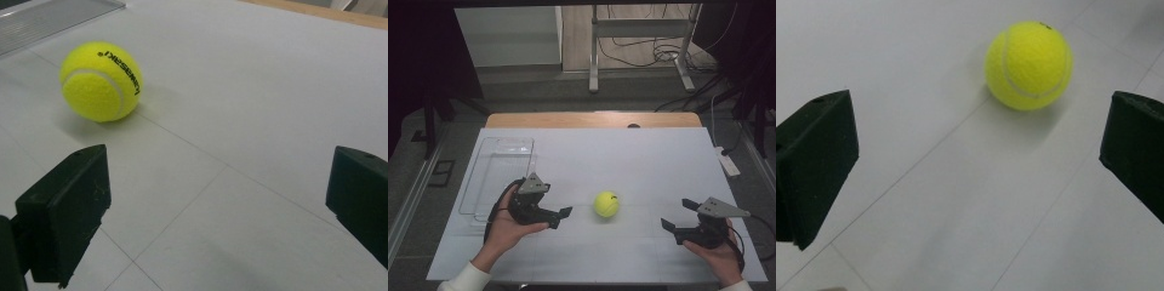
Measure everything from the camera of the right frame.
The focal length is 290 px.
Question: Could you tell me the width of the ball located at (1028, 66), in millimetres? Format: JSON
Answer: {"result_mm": 64}

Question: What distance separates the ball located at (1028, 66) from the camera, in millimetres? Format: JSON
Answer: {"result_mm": 196}

